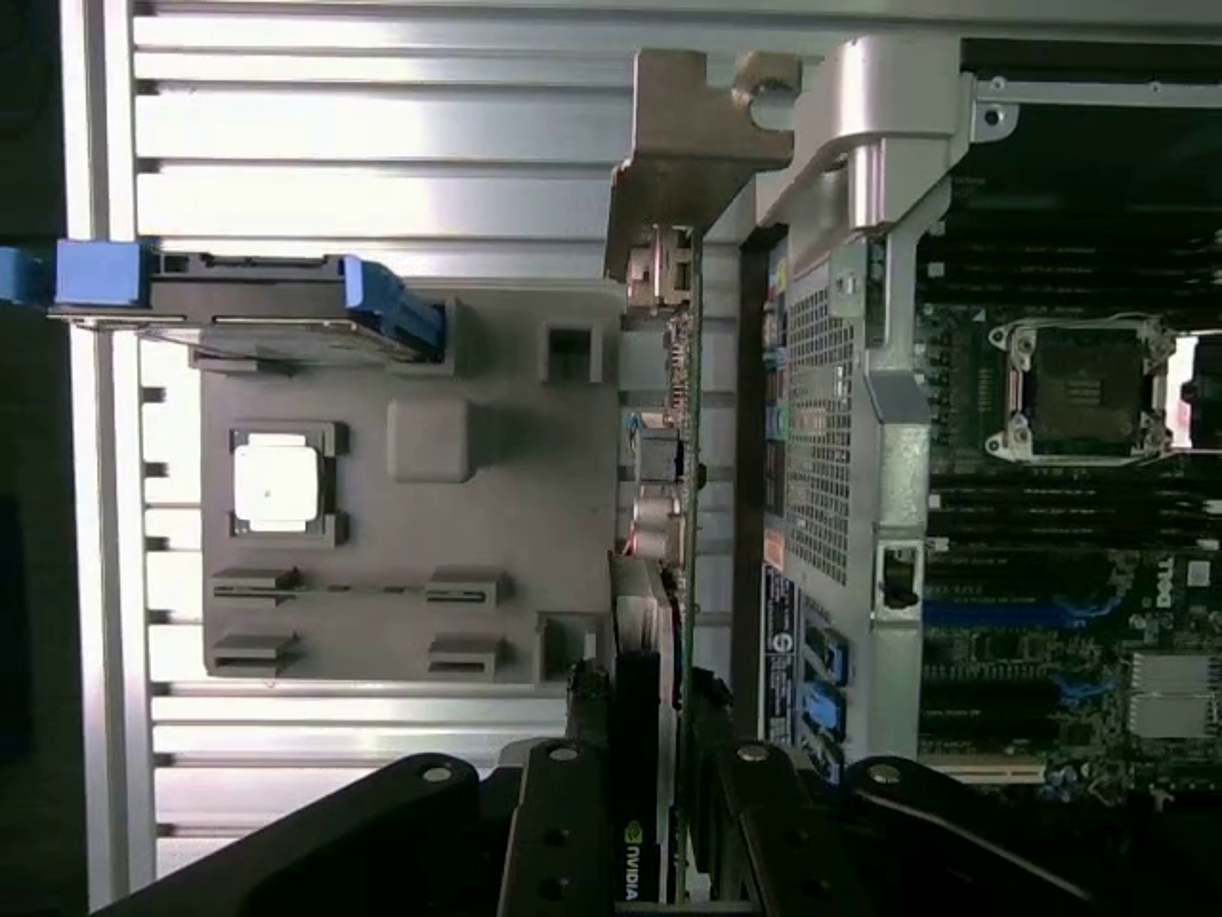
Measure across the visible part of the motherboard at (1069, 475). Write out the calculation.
True size ≈ 30.4 cm
Endpoints: (1069, 216), (1069, 797)
Size in the image = 797 - 216 = 581 px
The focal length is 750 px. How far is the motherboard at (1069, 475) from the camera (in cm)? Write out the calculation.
Depth = focal length × true size / size in the image = 750 × 30.4 / 581 = 39.2 cm
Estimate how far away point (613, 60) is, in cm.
39.0
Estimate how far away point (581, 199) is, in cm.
39.5
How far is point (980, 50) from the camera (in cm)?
22.9
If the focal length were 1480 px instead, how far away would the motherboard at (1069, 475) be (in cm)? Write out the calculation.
Depth = focal length × true size / size in the image = 1480 × 30.4 / 581 = 77.4 cm
